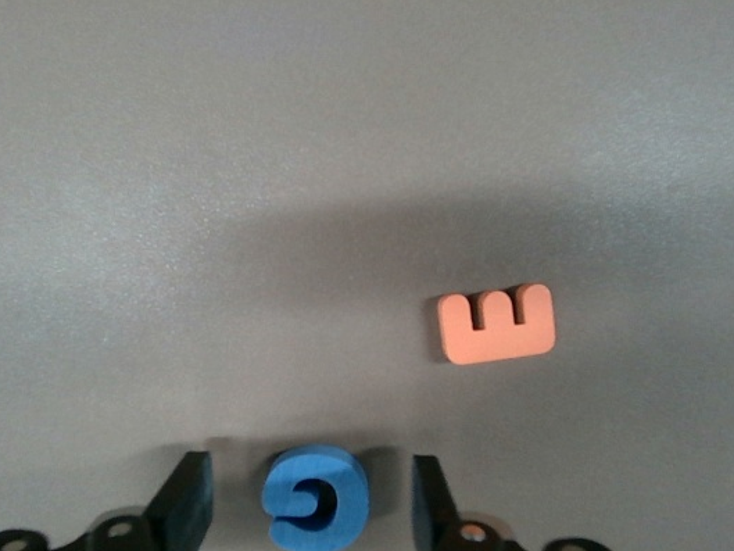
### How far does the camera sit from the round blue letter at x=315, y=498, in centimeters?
15.8 cm.

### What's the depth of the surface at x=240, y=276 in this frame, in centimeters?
15.9 cm.

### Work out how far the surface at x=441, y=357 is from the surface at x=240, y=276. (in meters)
0.065 m.

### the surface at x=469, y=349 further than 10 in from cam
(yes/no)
No.

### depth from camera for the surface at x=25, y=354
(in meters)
0.157 m.

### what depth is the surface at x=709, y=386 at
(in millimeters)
168 mm.

